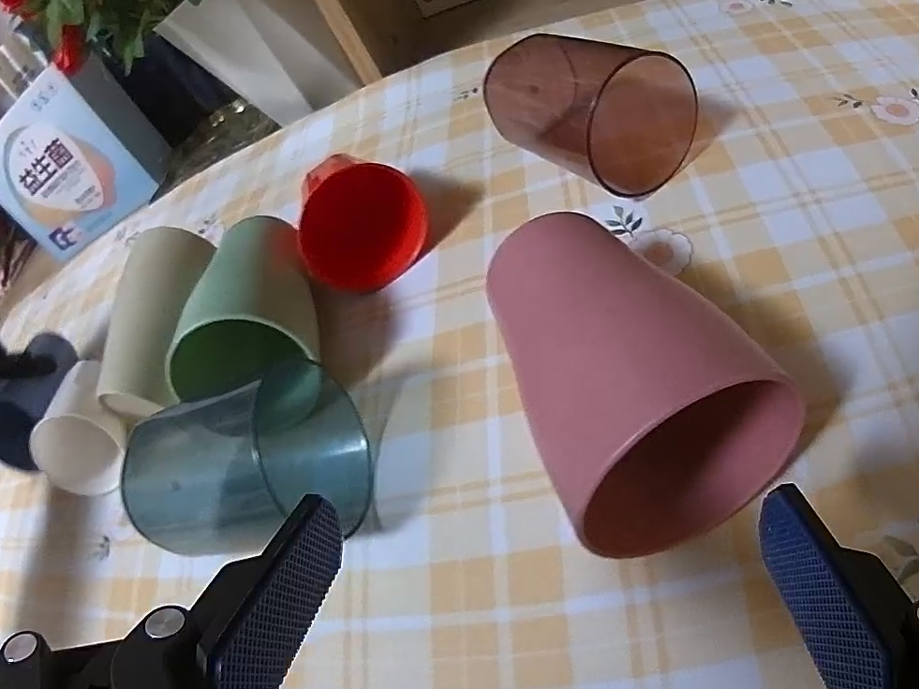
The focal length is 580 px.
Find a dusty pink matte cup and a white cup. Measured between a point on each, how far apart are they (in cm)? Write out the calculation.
Dusty pink matte cup: pixel (660, 419), depth: about 12.4 cm
White cup: pixel (78, 445), depth: about 25.9 cm
Gap in the image plane: about 30.6 cm
Depth gap = 25.9 - 12.4 = 13.5 cm
Straight-line distance = sqrt(gap in the image plane^2 + depth gap^2) = sqrt(30.6^2 + 13.5^2) = 33.4 cm
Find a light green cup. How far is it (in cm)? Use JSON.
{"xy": [250, 314], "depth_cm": 21.1}
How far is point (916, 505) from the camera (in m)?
0.154
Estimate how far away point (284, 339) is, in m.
0.236
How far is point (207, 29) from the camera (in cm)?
37.4
